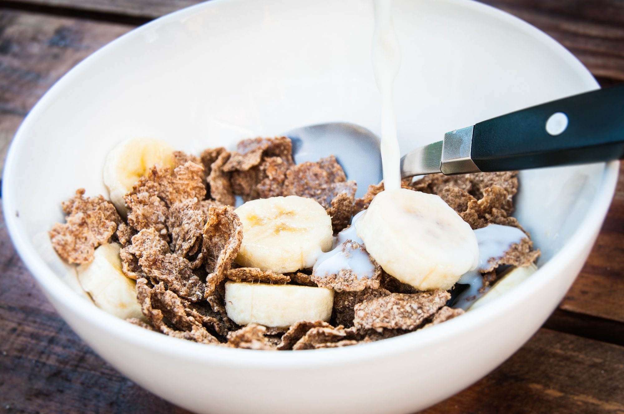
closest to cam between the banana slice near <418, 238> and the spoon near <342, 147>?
The banana slice

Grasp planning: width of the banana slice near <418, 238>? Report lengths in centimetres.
3.1 cm

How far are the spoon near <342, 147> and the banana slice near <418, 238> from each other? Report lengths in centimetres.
6.7 cm

